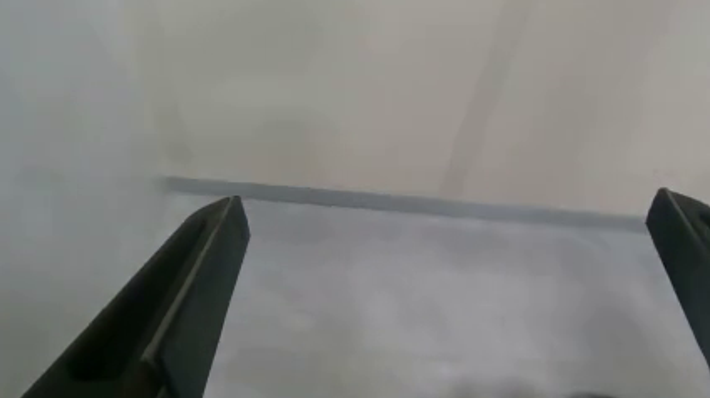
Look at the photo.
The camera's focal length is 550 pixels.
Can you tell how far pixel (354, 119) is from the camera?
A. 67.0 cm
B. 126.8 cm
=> A.
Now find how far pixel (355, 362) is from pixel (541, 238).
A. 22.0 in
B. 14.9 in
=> B.
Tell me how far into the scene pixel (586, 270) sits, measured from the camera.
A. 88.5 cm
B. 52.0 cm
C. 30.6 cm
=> A.
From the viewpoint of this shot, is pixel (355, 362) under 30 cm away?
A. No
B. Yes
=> A.
